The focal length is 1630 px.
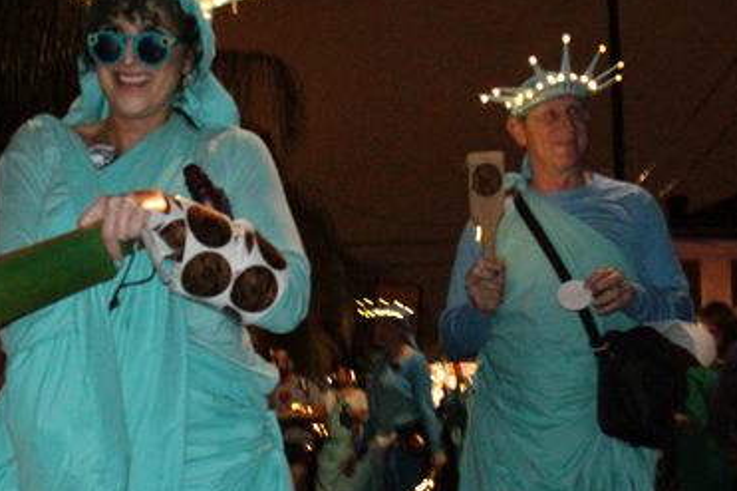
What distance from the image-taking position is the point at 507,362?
537 centimetres

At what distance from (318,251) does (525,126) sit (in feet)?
64.9

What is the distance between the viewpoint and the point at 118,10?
345 centimetres

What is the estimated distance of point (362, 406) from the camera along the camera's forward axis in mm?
19029

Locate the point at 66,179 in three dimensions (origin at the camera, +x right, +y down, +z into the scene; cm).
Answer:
(-61, -13, 326)

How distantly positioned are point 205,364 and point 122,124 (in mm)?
613

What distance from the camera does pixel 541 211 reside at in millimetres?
5414

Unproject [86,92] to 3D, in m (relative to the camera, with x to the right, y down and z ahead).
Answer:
(-0.63, -0.34, 3.63)

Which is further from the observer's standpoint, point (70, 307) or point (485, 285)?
point (485, 285)

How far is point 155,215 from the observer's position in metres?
2.92

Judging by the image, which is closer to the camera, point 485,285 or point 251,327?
point 251,327

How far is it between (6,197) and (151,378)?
0.50 meters

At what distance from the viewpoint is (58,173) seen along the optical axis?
327 cm

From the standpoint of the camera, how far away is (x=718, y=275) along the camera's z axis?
5563cm

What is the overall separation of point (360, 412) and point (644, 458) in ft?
40.7

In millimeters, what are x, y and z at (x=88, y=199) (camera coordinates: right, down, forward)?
(-560, -93, 3247)

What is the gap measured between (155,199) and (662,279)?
2.83 metres

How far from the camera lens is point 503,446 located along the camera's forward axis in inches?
211

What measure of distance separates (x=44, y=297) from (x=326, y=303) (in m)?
22.5

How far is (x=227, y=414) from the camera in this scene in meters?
3.23
